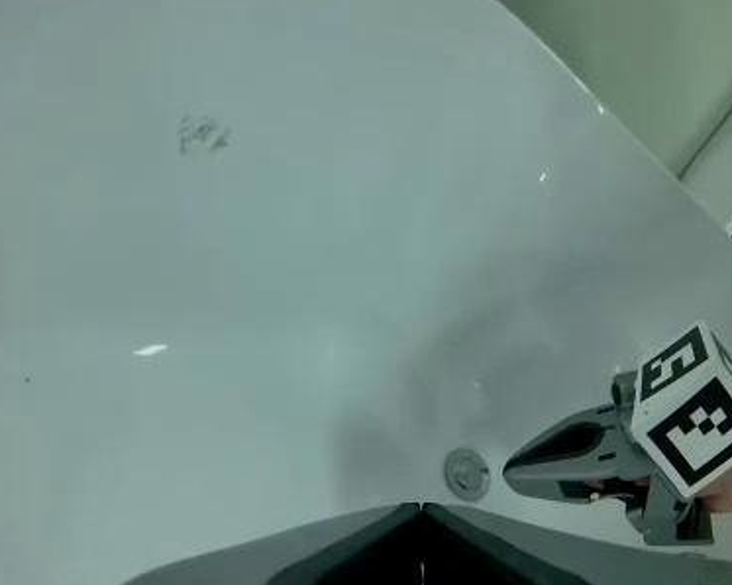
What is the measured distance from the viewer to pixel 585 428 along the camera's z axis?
0.603ft

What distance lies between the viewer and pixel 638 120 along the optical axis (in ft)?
1.583

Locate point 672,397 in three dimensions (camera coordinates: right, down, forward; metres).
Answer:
(0.171, 0.051, 0.107)

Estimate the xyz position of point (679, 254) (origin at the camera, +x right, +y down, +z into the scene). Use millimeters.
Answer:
(862, -161, 577)

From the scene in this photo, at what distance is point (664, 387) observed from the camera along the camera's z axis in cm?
11.9

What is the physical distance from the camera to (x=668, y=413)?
0.341 feet

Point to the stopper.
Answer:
(466, 472)

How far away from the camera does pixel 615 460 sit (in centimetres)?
13.5

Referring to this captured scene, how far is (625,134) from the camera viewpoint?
20.09 inches

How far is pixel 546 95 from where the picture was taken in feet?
1.522

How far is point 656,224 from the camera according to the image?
0.624 m
